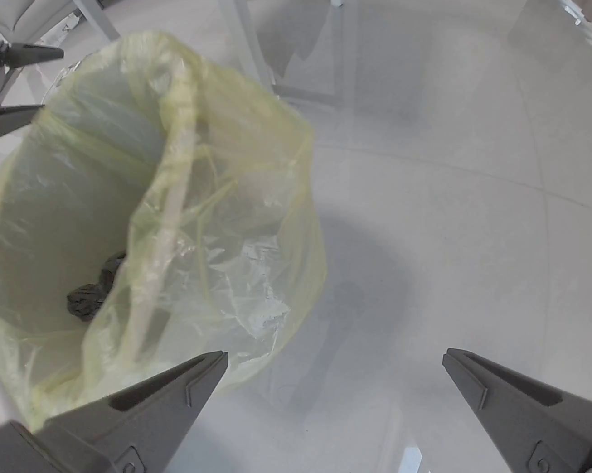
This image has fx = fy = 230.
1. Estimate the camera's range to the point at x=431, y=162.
about 31.8 cm
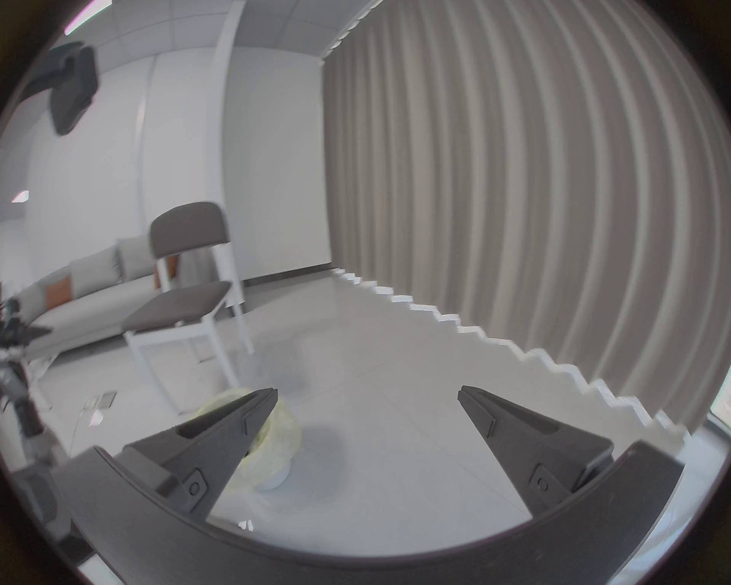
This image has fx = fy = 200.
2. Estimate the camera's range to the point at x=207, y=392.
about 67.4 cm
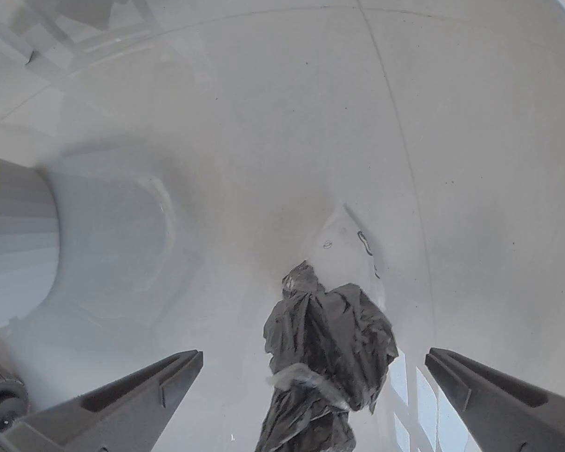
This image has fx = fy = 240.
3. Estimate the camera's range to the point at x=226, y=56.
about 20.6 cm
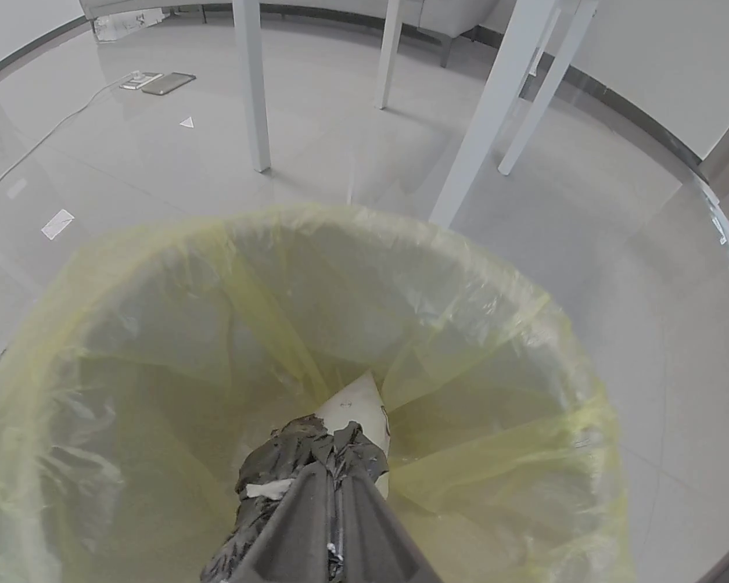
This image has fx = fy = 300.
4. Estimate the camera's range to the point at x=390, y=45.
about 58.0 cm
